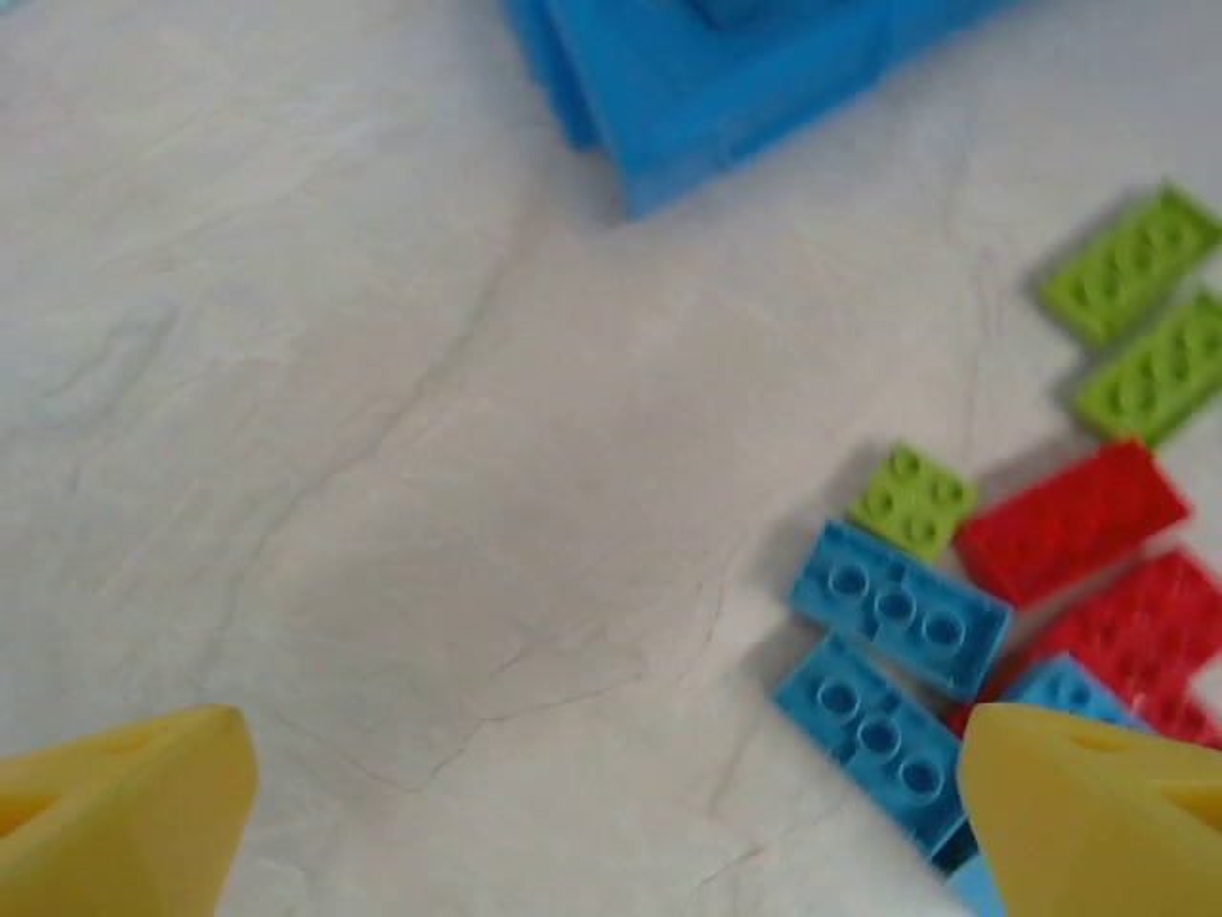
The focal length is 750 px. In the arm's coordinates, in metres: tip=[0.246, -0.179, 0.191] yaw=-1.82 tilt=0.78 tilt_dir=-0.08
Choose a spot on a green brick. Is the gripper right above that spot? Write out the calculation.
Green brick: at (1110, 285)
Where the gripper would land: (684, 715)
Error right in the image: about 0.161 m
Error up in the image: about 0.148 m
Image right, in the arm's axes = (cos(yaw), sin(yaw)) = (cos(-1.82), sin(-1.82)) = (-0.247, -0.969)
Image up, in the arm's axes = (-sin(yaw), cos(yaw)) = (0.969, -0.247)
Move = error right * image right + error up * image up = 0.161 * (-0.247, -0.969) + 0.148 * (0.969, -0.247) = (0.104, -0.193) m
Goal = tip + move = (0.246, -0.179) + (0.104, -0.193) = (0.350, -0.372) m
Distance to move = sqrt(0.104^2 + (-0.193)^2) = 0.219 m
Lined up (within 0.02 m)? 0.219 >= 0.02, so no
